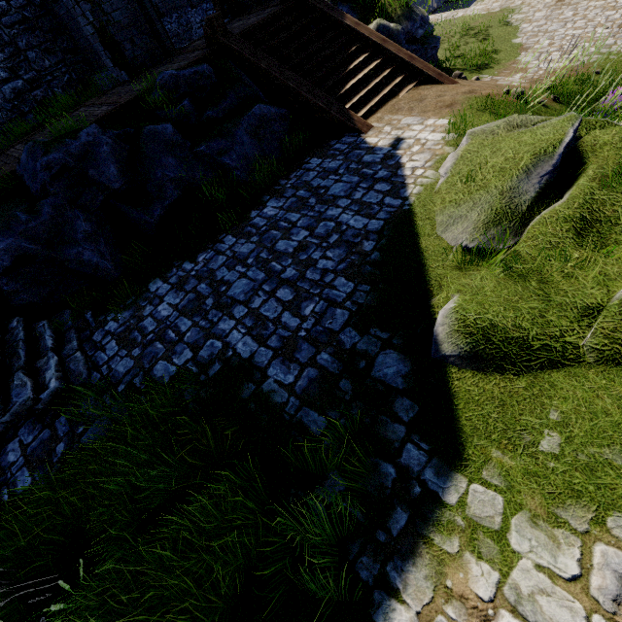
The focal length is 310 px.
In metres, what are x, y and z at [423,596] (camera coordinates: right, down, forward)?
(0.82, 2.09, 2.28)

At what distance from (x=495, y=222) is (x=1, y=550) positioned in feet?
22.2

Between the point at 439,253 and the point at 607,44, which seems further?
the point at 607,44

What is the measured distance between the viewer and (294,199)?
6246 millimetres

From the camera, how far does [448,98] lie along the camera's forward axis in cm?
739

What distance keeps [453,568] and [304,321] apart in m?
2.89

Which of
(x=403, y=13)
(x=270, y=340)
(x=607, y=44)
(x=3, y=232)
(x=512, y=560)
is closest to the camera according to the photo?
(x=512, y=560)

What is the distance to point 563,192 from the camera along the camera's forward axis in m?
3.96

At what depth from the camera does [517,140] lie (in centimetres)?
455

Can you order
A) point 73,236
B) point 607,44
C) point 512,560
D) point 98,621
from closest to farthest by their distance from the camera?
point 512,560, point 98,621, point 73,236, point 607,44

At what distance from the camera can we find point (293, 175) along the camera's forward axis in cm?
689

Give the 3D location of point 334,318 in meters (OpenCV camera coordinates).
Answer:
(0.32, 0.10, 4.17)

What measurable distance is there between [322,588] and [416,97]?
9511 millimetres

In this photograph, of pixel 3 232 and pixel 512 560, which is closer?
pixel 512 560

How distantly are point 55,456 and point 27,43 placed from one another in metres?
11.9

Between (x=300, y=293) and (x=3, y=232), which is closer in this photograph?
(x=300, y=293)

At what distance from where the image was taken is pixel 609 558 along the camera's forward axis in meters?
2.09

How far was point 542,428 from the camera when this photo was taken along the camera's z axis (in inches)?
105

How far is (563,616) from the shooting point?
200 centimetres

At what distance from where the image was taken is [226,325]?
4.66m

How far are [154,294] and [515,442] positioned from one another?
18.7 ft

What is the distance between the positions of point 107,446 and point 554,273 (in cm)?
539

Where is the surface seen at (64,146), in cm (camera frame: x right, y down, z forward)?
(-422, -282, 533)
